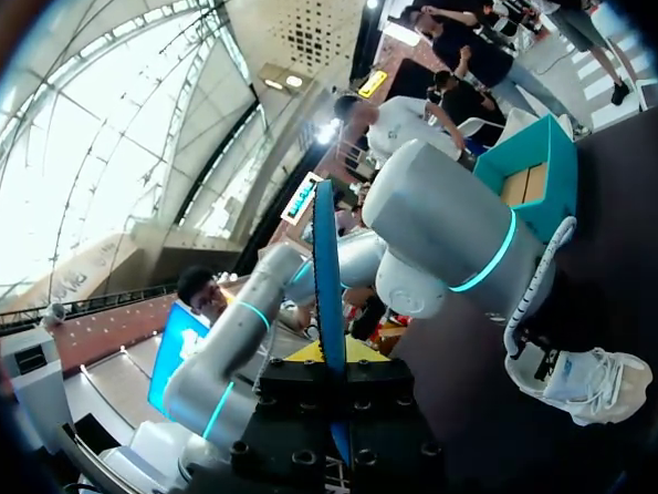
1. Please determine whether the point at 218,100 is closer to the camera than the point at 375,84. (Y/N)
Y.
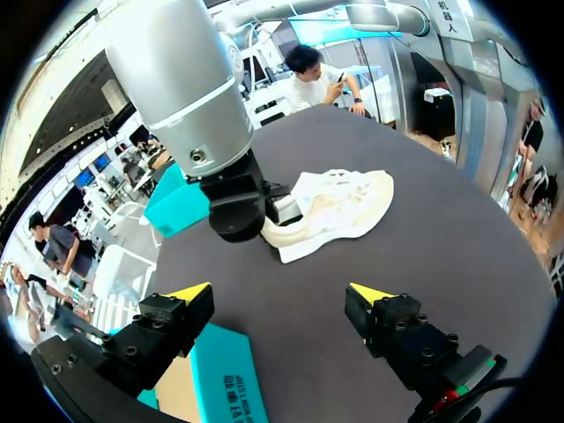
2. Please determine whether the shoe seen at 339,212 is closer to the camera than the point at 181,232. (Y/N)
Y.
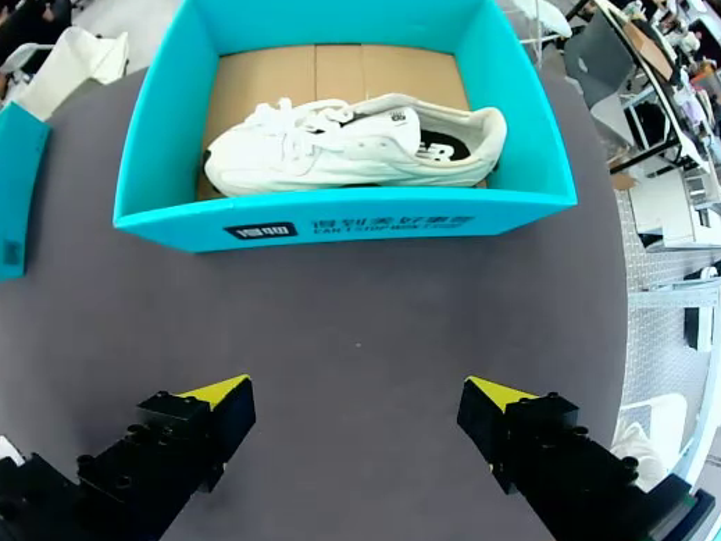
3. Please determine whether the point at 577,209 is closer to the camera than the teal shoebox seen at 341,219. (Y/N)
N.
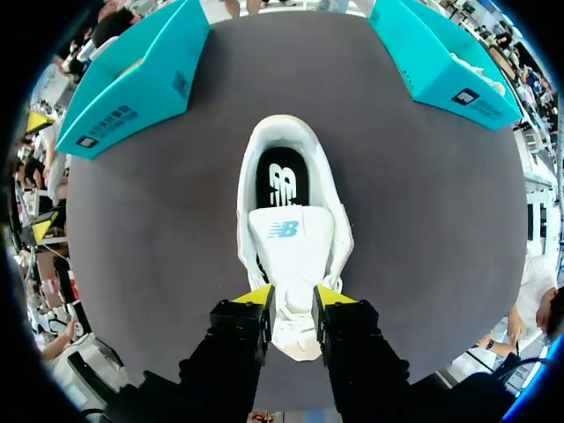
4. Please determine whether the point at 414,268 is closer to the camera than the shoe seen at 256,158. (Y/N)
N.
